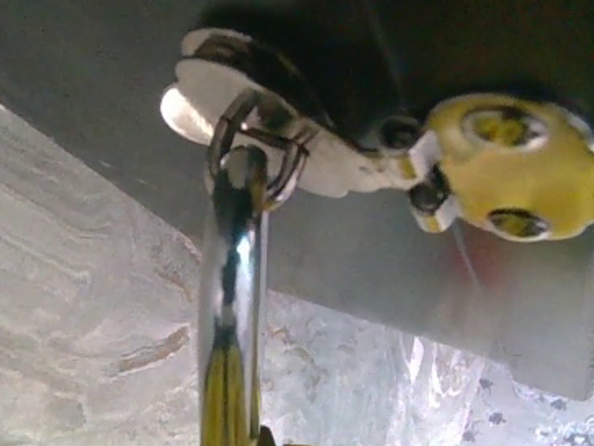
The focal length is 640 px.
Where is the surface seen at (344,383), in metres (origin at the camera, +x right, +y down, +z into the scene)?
(0.019, 0.066, 0.264)

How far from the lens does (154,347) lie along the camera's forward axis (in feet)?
0.478

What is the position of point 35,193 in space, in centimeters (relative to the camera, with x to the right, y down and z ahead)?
(-4.5, -0.5, 10.5)

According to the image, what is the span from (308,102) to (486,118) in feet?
0.053

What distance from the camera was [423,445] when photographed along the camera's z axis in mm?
428

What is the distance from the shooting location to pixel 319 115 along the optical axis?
0.064 metres

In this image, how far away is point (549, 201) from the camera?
0.212 ft

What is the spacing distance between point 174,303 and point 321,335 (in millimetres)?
94

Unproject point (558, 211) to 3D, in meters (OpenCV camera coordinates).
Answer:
(0.025, -0.001, 0.065)

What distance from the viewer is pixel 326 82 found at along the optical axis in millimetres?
61

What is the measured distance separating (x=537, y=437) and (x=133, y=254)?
1.880ft

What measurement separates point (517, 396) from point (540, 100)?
624mm

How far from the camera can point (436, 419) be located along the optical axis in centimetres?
44.4

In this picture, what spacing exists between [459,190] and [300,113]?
1.8 cm

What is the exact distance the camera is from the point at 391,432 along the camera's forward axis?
34.9 centimetres

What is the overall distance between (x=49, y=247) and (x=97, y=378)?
34 mm

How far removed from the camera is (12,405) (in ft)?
0.363

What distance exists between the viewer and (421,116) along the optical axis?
0.061 metres
